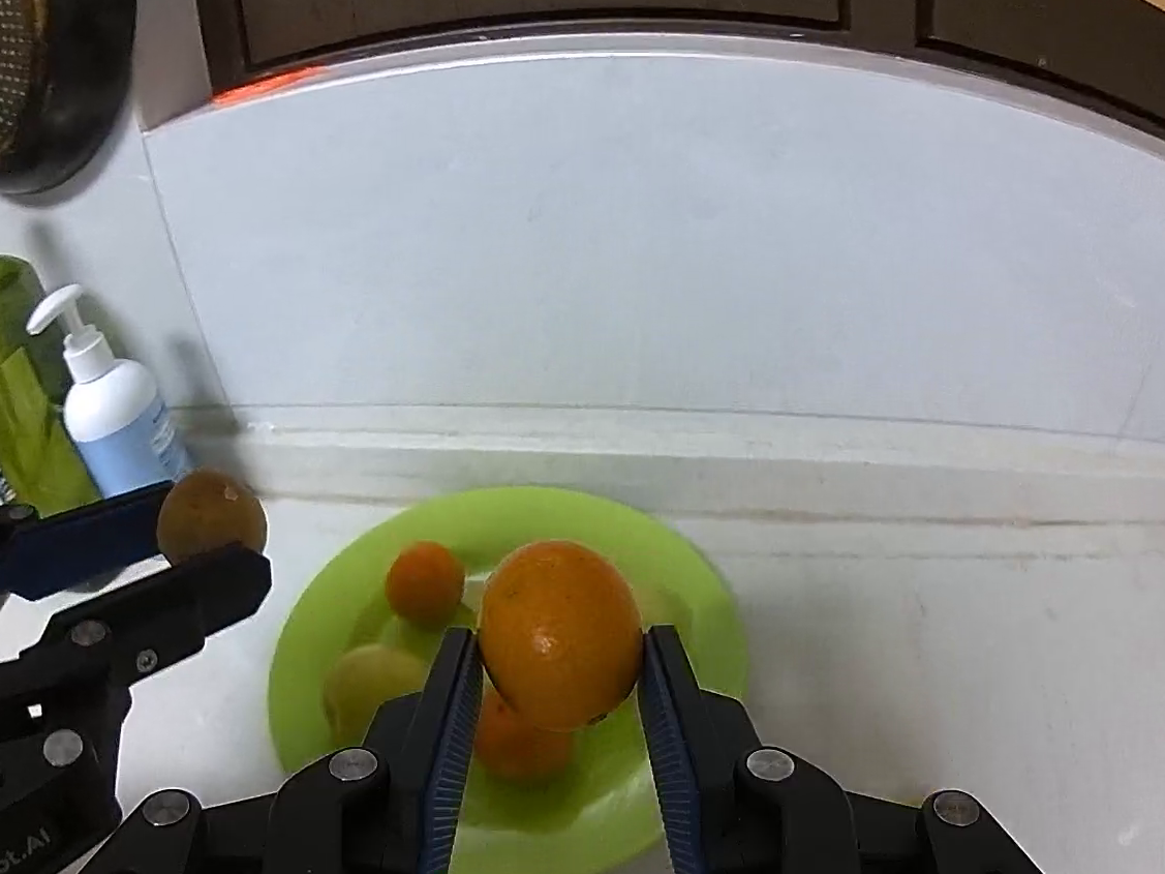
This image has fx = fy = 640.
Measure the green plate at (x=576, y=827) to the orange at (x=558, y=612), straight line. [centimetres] 15.6
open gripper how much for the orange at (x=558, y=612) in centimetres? 2.9
